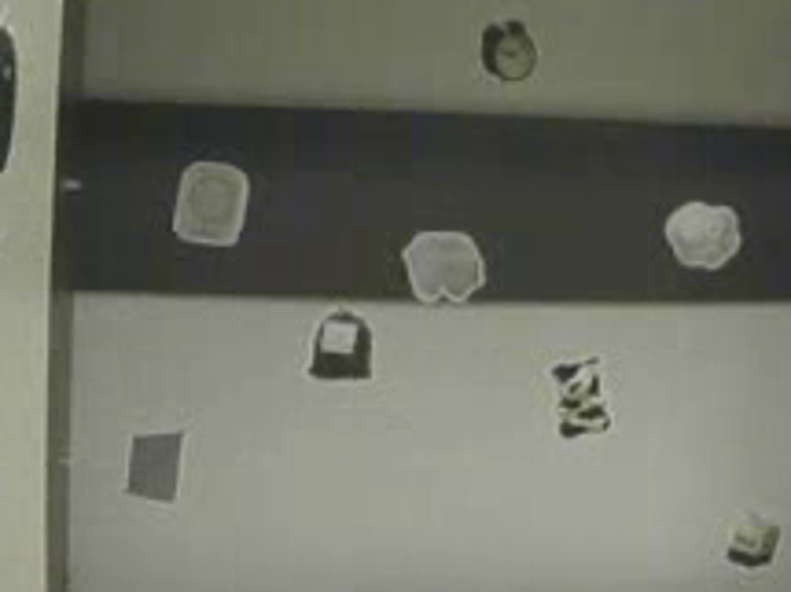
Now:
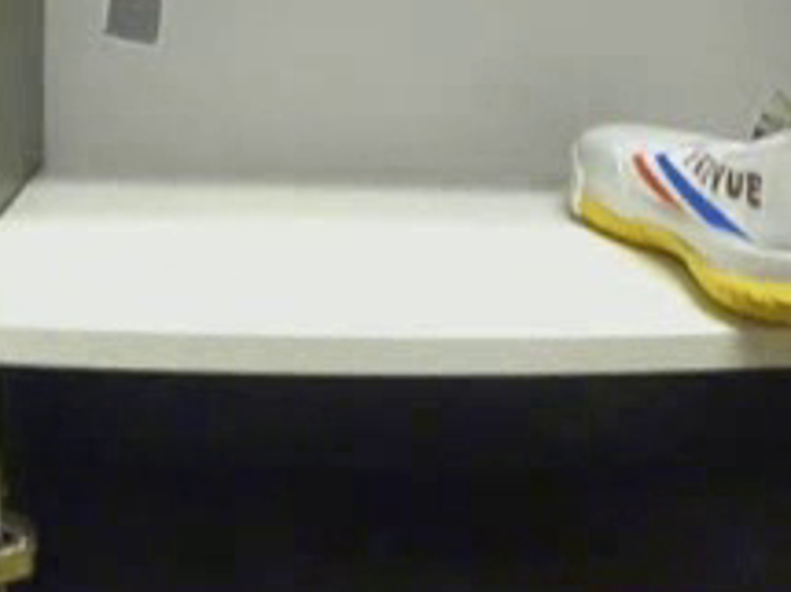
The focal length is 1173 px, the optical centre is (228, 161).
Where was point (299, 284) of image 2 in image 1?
out of view
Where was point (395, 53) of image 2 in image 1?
[395, 501]
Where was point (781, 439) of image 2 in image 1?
out of view
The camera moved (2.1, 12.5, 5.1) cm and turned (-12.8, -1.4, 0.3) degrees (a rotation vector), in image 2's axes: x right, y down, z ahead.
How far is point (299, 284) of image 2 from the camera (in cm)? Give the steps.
Match in image 1: out of view, so can't triangulate
Depth by eye ≈ 40.4 cm
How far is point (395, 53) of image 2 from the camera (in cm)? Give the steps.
Match in image 1: (395, 501)
Lens distortion: too large to triangulate
Depth by eye ≈ 55.8 cm
